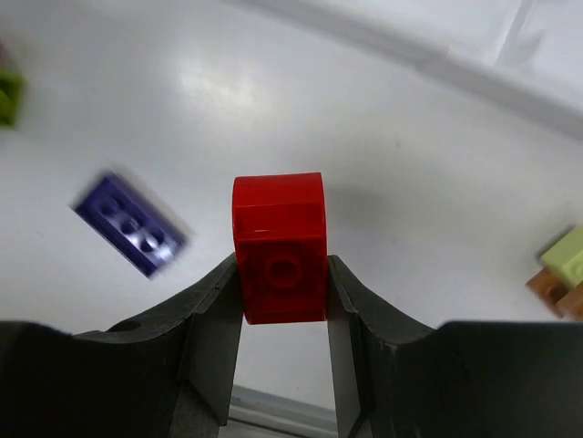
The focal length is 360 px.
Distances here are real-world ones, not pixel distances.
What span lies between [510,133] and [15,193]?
309 millimetres

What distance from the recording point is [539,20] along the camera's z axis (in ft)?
0.662

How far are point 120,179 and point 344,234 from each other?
144 millimetres

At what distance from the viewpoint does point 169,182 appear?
0.724ft

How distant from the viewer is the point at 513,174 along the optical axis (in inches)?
8.82

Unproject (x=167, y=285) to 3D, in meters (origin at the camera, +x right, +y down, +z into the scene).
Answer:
(-0.088, 0.045, 0.236)

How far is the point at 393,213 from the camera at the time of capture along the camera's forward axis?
0.228m

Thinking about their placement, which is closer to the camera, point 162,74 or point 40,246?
point 162,74

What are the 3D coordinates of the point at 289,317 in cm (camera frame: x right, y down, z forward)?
(-0.4, 3.9, 13.8)

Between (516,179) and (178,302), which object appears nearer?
(178,302)

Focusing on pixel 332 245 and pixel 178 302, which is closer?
pixel 178 302

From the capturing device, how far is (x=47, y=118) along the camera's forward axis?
210 mm

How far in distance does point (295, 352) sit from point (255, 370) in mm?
32

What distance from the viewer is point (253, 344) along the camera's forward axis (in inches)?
9.74

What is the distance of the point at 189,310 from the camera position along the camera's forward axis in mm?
86

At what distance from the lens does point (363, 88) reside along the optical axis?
0.690 ft

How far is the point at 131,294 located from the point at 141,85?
0.437 ft

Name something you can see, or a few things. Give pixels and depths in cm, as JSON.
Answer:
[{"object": "orange-brown brick", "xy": [551, 287], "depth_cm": 23.0}]
